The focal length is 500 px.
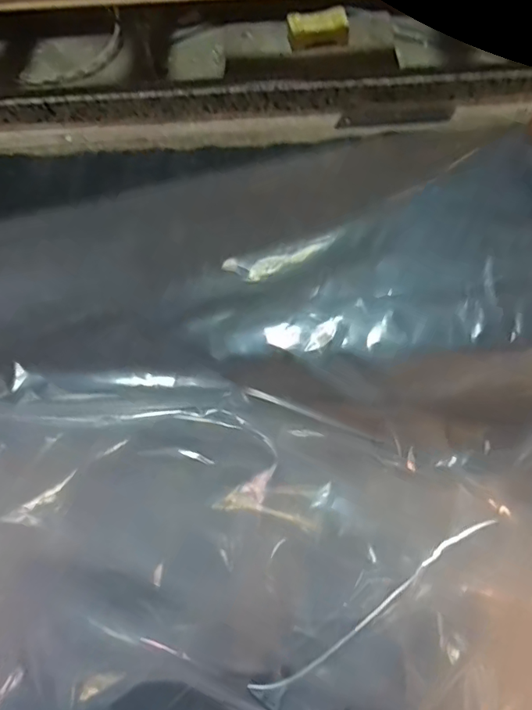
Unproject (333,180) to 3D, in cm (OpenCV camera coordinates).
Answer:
(5.1, -13.2, 37.6)

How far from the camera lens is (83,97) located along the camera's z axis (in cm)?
41.1

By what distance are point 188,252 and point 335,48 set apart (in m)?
0.229

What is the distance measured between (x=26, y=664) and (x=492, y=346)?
0.394 metres

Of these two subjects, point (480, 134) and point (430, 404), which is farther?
point (480, 134)

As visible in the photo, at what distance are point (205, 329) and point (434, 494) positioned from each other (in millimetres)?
192

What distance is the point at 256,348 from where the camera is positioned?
33.8cm

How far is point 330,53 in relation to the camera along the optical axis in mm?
426

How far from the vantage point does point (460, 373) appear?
336 mm

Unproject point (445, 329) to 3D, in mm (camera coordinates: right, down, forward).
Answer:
(121, -17, 336)

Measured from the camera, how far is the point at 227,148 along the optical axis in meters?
0.411

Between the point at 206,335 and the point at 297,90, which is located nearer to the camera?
the point at 206,335

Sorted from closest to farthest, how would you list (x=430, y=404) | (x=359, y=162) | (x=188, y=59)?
1. (x=430, y=404)
2. (x=359, y=162)
3. (x=188, y=59)

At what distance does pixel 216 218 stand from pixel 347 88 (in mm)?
157

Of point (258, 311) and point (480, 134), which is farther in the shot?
point (480, 134)

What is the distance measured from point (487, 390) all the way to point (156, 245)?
25.2cm

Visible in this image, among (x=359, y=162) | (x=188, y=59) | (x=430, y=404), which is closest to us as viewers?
(x=430, y=404)

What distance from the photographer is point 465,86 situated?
1.322ft

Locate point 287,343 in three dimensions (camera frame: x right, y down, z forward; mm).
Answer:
(15, -8, 340)

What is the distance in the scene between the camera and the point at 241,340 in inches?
13.46

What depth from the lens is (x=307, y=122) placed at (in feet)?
1.379

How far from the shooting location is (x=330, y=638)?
1.169ft

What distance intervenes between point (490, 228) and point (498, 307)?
0.184ft
